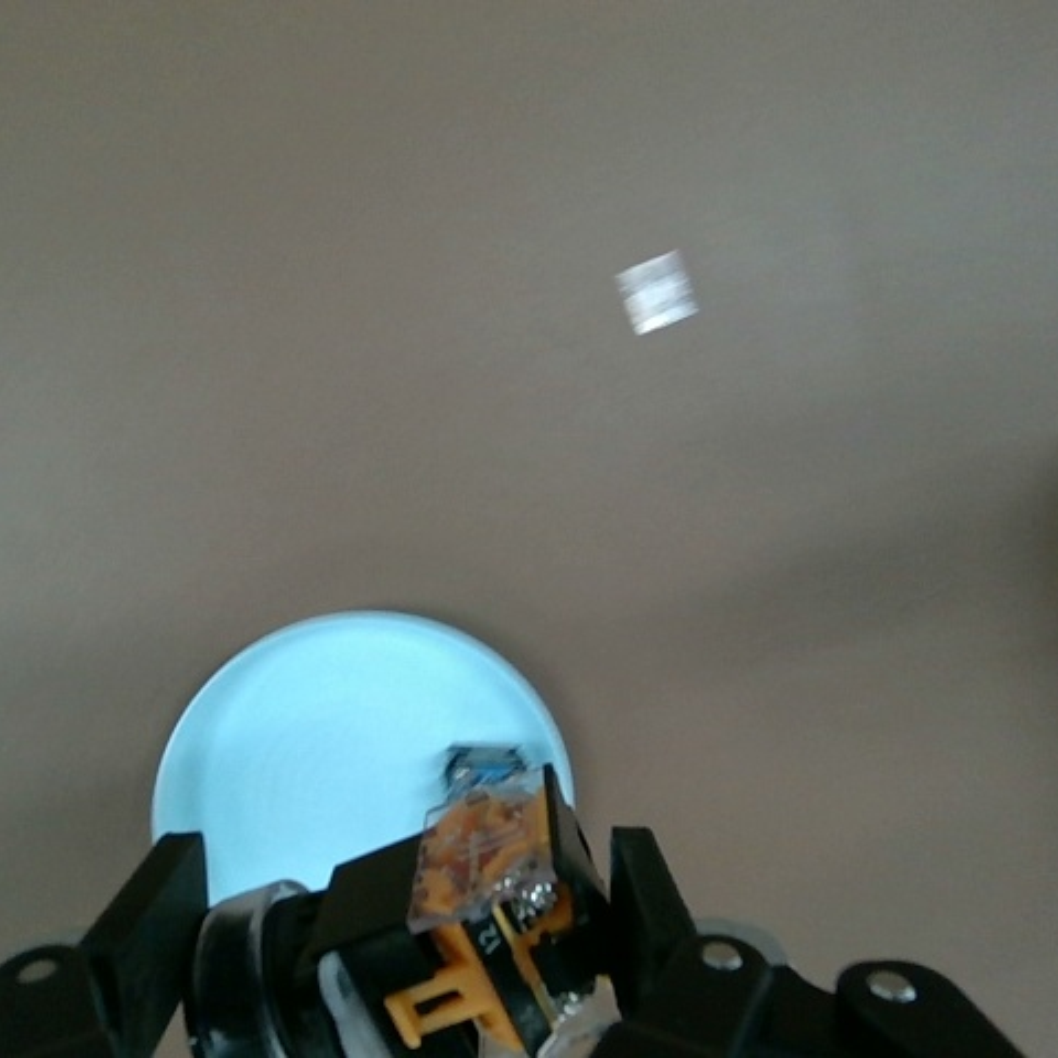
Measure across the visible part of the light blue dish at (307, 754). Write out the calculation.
True size ≈ 17.3 cm
Edges: (152, 809), (525, 681)
Size in pixels = √((525 − 152)² + (809 − 681)²) = 394 px
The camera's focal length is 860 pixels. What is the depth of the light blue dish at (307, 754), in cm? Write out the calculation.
Distance = focal length × true size / size in pixels = 860 × 17.3 / 394 = 37.8 cm
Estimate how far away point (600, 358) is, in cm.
38.5
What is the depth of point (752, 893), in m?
0.413
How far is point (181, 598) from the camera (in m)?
0.383
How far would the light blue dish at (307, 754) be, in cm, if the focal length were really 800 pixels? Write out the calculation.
Distance = focal length × true size / size in pixels = 800 × 17.3 / 394 = 35.1 cm
